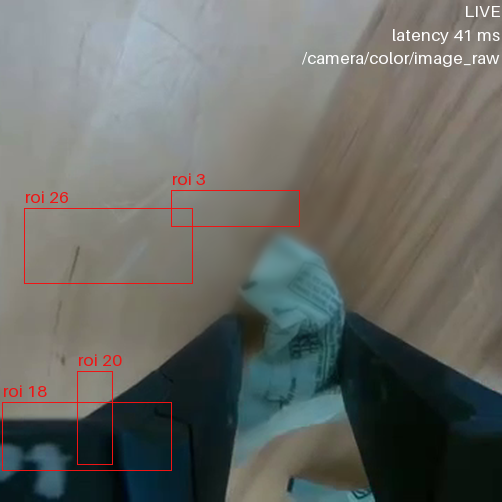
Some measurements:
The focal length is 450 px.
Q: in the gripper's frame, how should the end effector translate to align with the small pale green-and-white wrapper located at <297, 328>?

right 0.0 inches, up 0.3 inches

